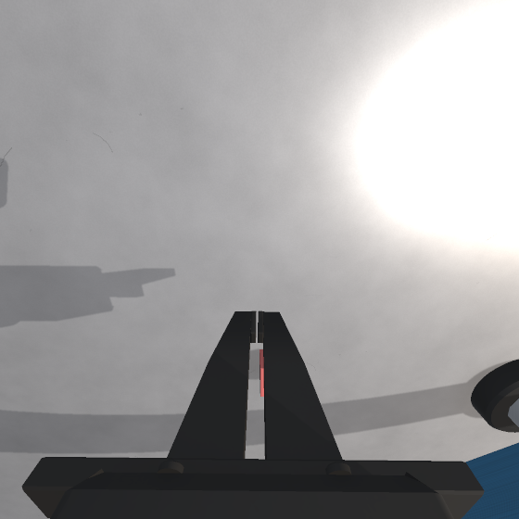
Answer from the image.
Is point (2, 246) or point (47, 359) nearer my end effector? point (2, 246)
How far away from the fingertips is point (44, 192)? 16.3 centimetres
